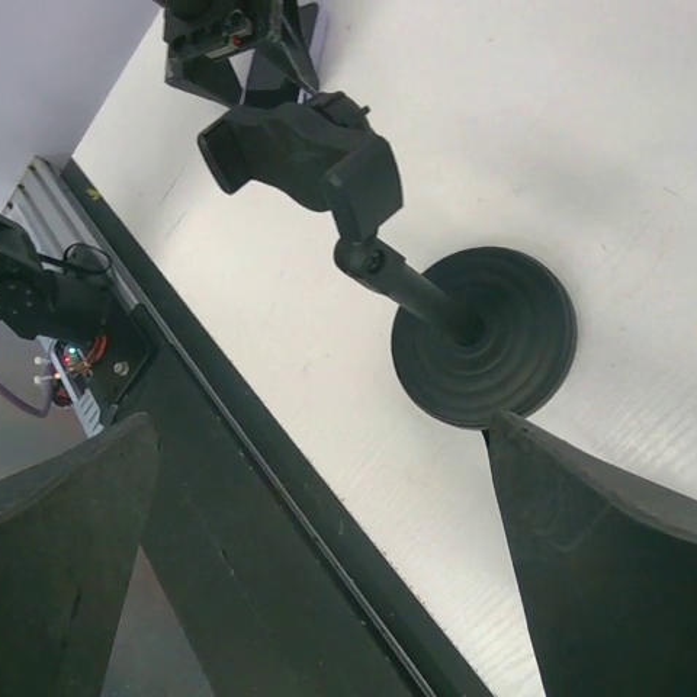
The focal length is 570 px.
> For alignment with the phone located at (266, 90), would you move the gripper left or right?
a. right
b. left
b
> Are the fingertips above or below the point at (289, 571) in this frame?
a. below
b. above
b
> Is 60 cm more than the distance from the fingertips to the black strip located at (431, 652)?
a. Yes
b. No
a
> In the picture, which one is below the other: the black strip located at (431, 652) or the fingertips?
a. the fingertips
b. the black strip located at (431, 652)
b
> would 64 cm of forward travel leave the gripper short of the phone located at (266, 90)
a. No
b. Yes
a
